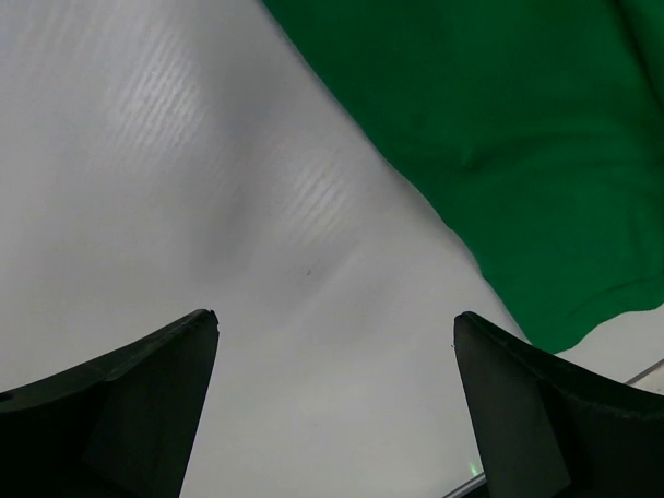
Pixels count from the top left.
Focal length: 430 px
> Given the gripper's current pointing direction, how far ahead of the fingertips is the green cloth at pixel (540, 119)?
0.070 m.
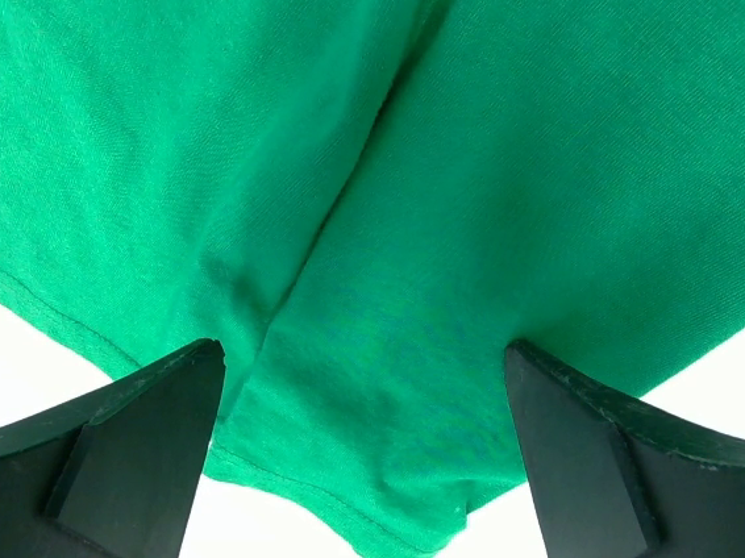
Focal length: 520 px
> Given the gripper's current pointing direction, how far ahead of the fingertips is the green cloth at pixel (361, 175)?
0.019 m.
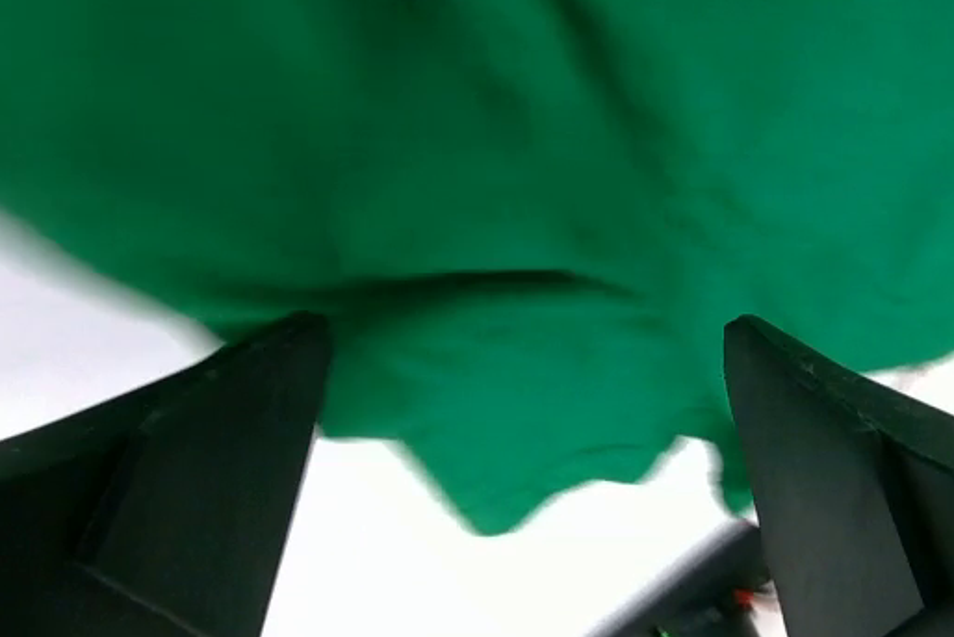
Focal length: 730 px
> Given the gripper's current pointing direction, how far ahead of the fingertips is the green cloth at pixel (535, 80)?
0.027 m.
